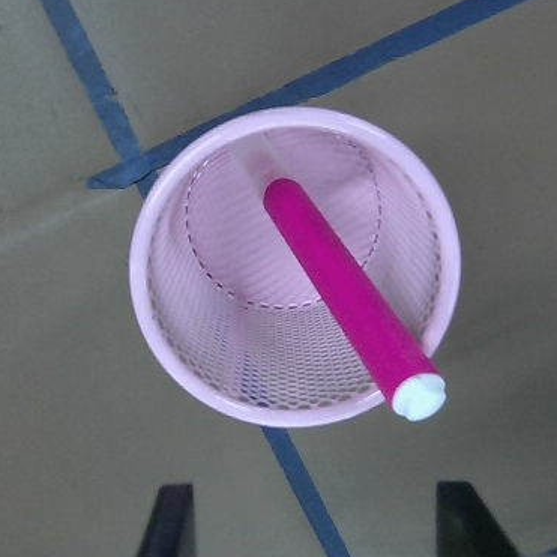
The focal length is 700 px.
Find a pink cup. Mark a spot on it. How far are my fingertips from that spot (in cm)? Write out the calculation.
Where the fingertips would meet: at (314, 520), depth ≈ 16.0 cm
Pink cup: at (237, 325), depth ≈ 26.0 cm
Forward = object depth − fingertip depth = 26.0 − 16.0 = 10.0 cm
Right of the fingertips ≈ -2.1 cm
Down from the fingertips ≈ -3.7 cm
Straight-line distance = √(forward² + right² + down²) = √(10.0² + (-2.1)² + (-3.7)²) = 10.9 cm
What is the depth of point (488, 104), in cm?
27.5
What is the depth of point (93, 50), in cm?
26.9
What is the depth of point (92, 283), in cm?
29.2
